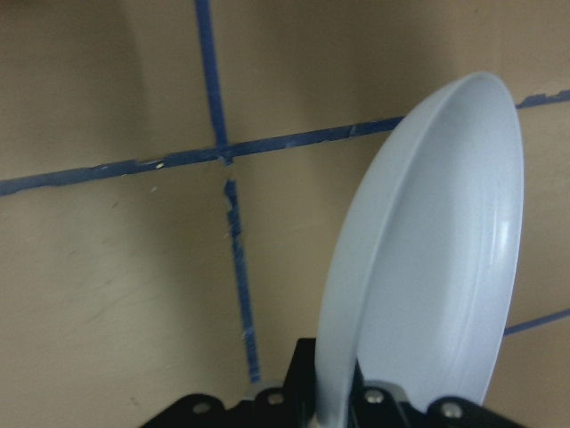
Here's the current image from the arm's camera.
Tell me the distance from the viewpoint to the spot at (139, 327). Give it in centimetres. Roughly 33.8 centimetres.
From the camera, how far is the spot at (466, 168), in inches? I'd say 7.4 inches.
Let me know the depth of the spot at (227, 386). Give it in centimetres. Its depth is about 37.5 centimetres.
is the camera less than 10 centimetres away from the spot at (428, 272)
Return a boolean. False
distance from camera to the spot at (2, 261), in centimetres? Somewhere near 29.7 centimetres.
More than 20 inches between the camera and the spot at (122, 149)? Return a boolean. False
